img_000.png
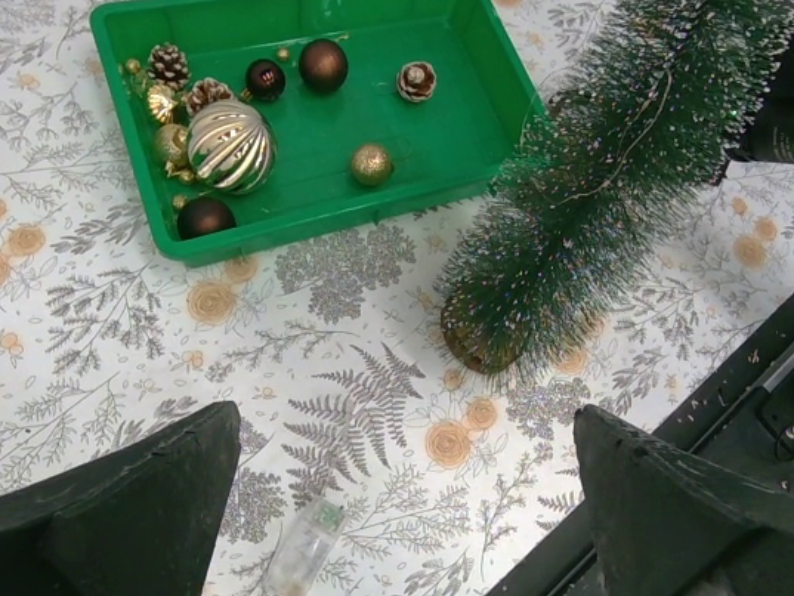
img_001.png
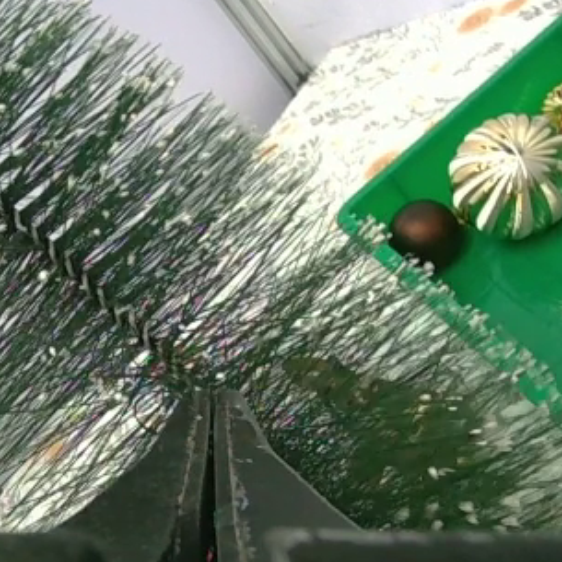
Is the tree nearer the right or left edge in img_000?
right

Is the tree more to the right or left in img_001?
left

